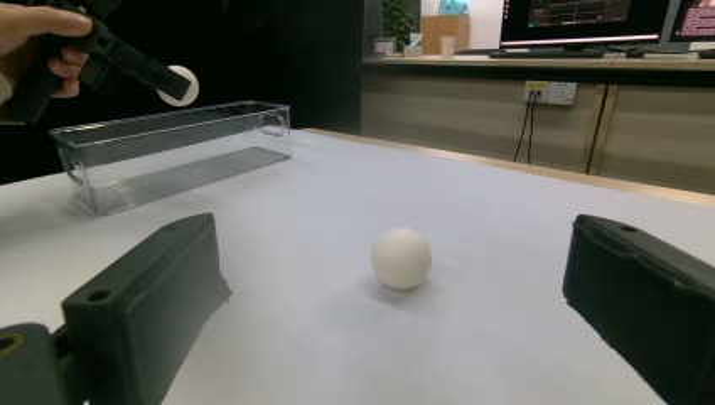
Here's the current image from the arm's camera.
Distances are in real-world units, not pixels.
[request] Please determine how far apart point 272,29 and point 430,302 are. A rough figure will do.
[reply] 104 cm
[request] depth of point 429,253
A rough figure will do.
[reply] 23 cm
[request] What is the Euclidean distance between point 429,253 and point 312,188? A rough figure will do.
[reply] 21 cm
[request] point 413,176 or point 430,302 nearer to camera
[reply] point 430,302
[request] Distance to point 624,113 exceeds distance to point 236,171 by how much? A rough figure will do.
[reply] 79 cm
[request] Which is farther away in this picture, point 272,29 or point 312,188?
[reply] point 272,29
